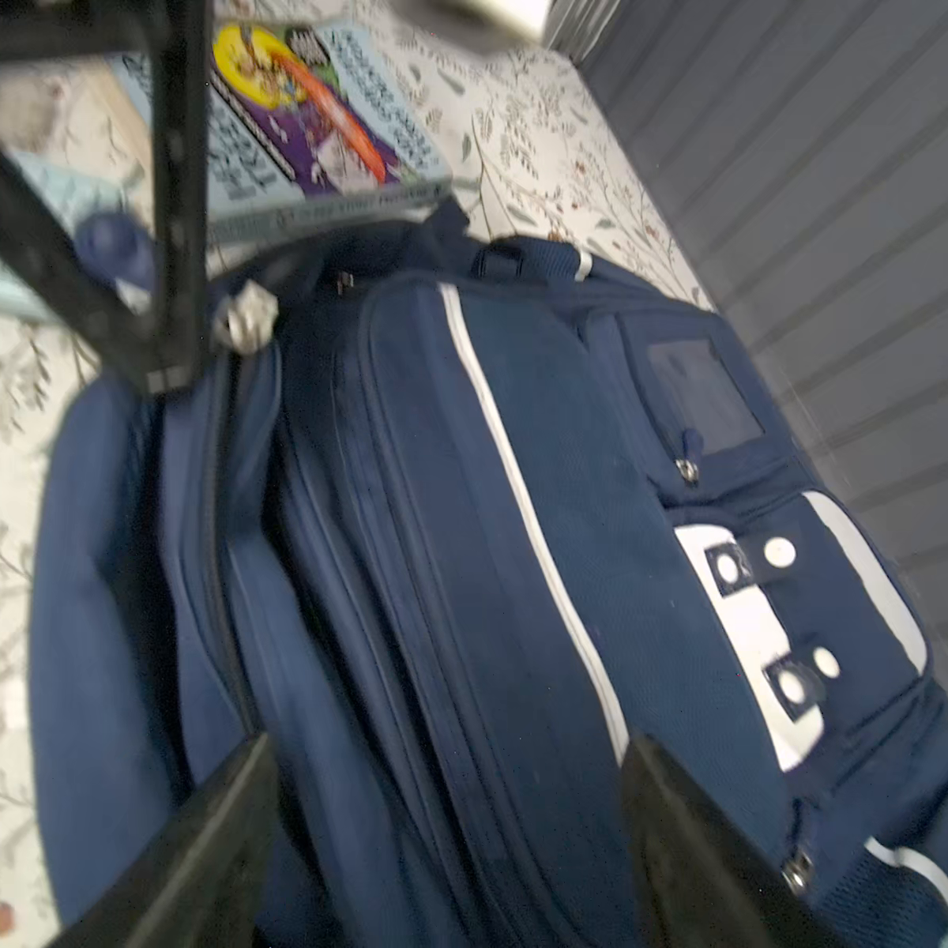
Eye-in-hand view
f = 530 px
**Which sideways direction, left or right, would not bring the gripper nearer to the book as the camera sees it?**
right

**If a vertical line through the gripper splits the frame and I delete the piece lacking the book, is it the left or right piece that gets deleted?**
right

